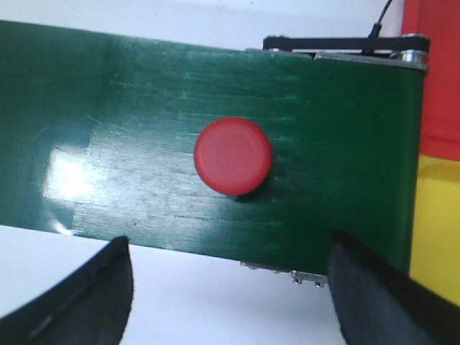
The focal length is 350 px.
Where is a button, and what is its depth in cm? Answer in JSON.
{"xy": [232, 146], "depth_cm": 17.2}
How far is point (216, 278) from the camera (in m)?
0.303
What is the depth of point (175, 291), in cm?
30.3
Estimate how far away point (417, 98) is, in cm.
24.1
